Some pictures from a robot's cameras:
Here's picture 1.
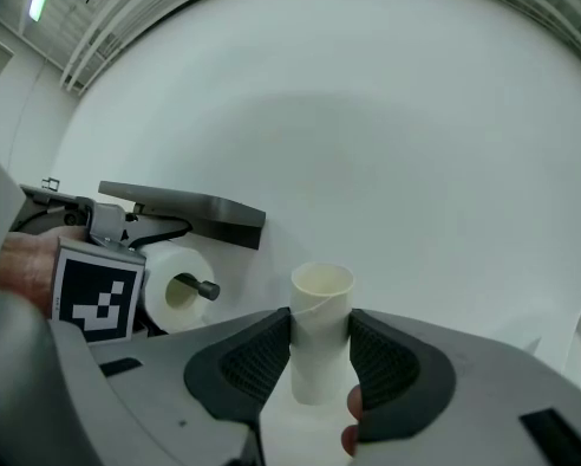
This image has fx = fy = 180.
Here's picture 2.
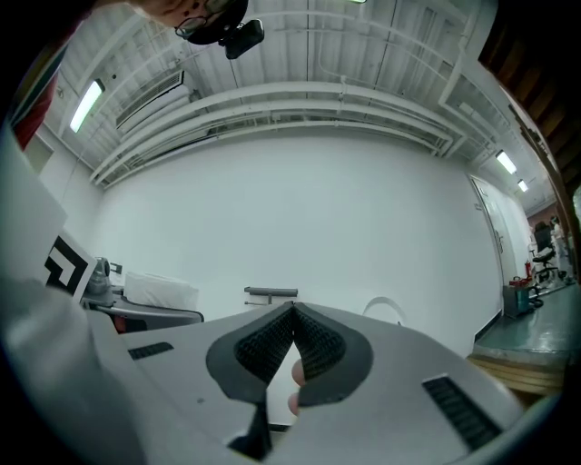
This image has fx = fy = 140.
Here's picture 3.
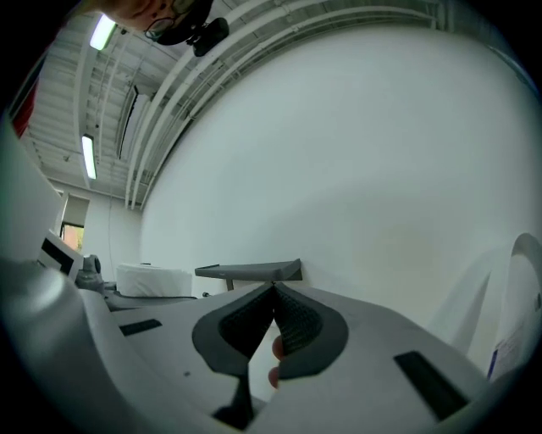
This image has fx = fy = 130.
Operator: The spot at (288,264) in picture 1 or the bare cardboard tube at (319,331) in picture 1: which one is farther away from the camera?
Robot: the spot at (288,264) in picture 1
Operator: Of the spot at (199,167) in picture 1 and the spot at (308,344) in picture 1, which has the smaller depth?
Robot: the spot at (308,344) in picture 1
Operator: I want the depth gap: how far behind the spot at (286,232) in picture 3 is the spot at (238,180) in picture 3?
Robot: approximately 145 millimetres
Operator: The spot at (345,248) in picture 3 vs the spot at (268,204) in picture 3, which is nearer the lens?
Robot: the spot at (345,248) in picture 3
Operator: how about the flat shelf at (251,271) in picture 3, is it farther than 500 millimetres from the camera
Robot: no
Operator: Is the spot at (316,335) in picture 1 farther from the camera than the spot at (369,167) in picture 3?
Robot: no
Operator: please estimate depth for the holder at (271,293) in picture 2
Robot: approximately 734 millimetres
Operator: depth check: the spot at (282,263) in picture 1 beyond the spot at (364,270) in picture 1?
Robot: yes
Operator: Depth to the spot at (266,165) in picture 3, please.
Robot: approximately 393 millimetres
